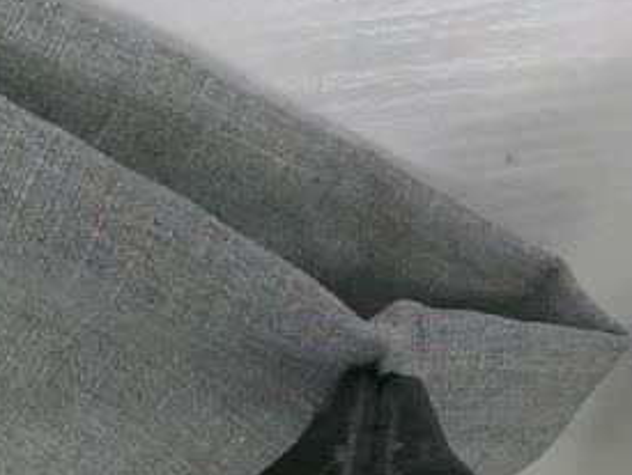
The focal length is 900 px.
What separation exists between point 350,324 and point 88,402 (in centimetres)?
5.2

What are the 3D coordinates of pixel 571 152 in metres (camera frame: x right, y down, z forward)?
(0.057, -0.019, 0.197)

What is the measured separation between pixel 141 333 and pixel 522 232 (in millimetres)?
89

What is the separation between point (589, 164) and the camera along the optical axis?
0.652ft

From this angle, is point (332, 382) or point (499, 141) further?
point (499, 141)

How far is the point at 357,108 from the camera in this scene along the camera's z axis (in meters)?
0.183

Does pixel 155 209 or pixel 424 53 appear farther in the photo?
pixel 424 53

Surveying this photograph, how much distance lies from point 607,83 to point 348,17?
60 millimetres

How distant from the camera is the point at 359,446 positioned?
0.348 ft

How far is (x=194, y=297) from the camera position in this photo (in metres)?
0.156

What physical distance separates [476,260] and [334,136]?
0.039 metres

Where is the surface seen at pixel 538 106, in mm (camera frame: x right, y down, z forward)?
(48, -28, 192)

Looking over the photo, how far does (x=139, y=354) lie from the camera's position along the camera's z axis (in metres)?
0.163

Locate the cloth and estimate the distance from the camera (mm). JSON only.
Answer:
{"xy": [21, 255], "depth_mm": 153}

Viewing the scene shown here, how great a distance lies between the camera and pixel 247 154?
0.174m

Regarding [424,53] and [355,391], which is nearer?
[355,391]

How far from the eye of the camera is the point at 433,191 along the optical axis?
0.188 metres

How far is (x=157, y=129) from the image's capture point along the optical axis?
167 millimetres
